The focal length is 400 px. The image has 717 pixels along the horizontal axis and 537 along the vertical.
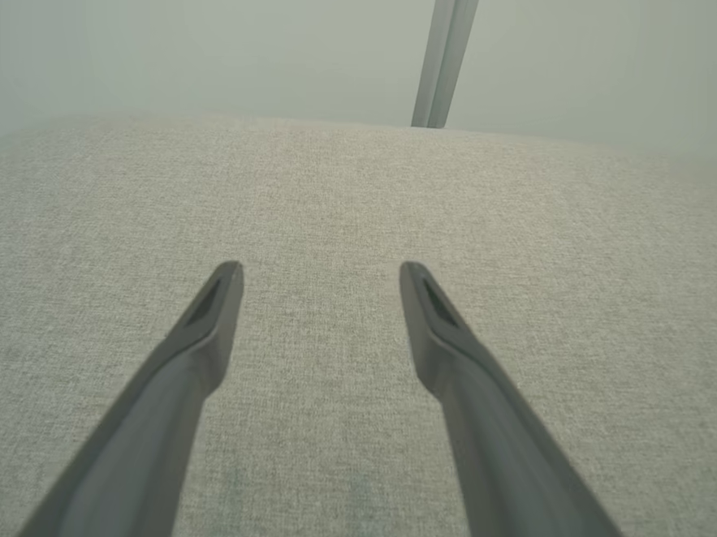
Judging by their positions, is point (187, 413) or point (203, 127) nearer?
point (187, 413)

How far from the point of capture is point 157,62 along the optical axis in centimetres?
63.3

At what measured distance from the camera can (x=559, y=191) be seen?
1.096 feet

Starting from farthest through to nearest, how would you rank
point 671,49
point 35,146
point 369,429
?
point 671,49 > point 35,146 > point 369,429

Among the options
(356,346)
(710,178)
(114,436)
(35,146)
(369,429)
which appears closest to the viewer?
(114,436)

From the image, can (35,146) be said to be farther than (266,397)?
Yes

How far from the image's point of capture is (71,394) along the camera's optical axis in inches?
6.31

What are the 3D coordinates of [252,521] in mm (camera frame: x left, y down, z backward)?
(38, 93, -144)

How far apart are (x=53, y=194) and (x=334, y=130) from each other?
26.1 cm

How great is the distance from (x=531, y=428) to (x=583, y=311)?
0.190 m

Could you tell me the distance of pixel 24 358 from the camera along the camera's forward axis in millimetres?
168

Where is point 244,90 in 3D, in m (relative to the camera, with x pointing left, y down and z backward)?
(0.204, -0.323, -0.680)

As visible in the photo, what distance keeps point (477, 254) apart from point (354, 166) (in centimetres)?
13.1

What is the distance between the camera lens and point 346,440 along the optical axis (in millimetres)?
167

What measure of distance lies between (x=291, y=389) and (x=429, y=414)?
6.1 cm

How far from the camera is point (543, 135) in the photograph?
31.44 inches

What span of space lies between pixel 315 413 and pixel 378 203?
6.52 inches

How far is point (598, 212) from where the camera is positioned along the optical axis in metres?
0.314

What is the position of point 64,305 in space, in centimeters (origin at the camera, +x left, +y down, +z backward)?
(15.4, 2.0, -19.0)

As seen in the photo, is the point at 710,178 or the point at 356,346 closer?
the point at 356,346

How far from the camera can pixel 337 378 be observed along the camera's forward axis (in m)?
0.185

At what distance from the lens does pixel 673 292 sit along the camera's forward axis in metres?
0.254

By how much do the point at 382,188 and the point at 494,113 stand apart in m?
0.566
